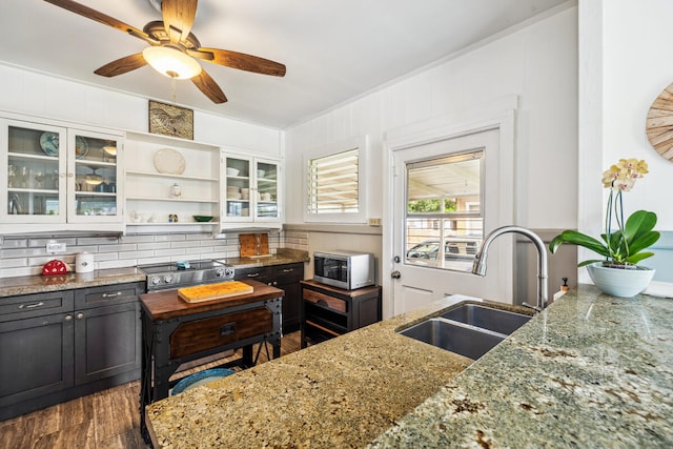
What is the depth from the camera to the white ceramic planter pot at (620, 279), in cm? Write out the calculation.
Opposite edges: (585, 268), (654, 275)
Actual span across the view ≈ 27.7 cm
Span in pixels = √((654 − 585)² + (275 − 268)²) = 69 px
Focal length ≈ 300 px
Depth = focal length × actual span / span in pixels = 300 × 27.7 / 69 = 120.4 cm
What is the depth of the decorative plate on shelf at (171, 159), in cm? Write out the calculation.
Opposite edges: (153, 161), (185, 161)
Actual span across the view ≈ 35.2 cm
Span in pixels = 185 − 153 = 32 px
Depth = focal length × actual span / span in pixels = 300 × 35.2 / 32 = 330.0 cm
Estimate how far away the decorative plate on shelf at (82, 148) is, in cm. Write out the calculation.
Opposite edges: (80, 136), (80, 158)
Actual span across the view ≈ 19.0 cm
Span in pixels = 158 − 136 = 22 px
Depth = focal length × actual span / span in pixels = 300 × 19.0 / 22 = 259.1 cm
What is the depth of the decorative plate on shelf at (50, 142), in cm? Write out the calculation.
Opposite edges: (49, 131), (49, 156)
Actual span across the view ≈ 20.1 cm
Span in pixels = 156 − 131 = 25 px
Depth = focal length × actual span / span in pixels = 300 × 20.1 / 25 = 241.2 cm
